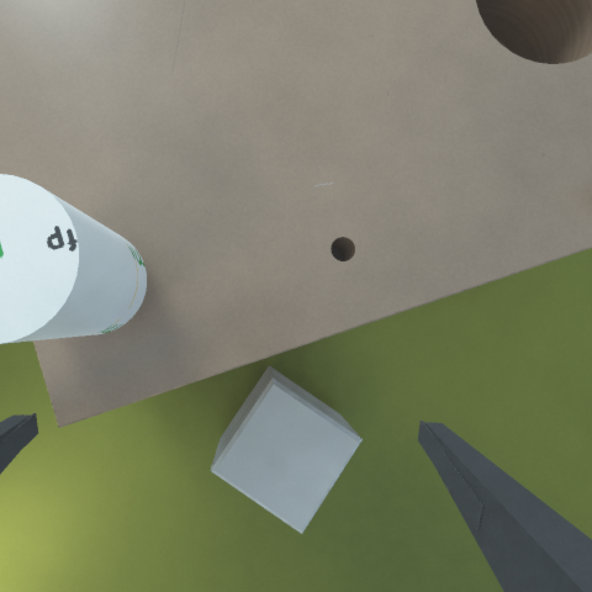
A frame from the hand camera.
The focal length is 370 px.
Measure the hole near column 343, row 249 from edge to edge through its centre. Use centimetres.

0.7

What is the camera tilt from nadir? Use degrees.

7

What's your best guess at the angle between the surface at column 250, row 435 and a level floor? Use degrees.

0

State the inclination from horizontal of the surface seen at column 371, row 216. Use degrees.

0

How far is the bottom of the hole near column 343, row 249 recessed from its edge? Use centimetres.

1.4

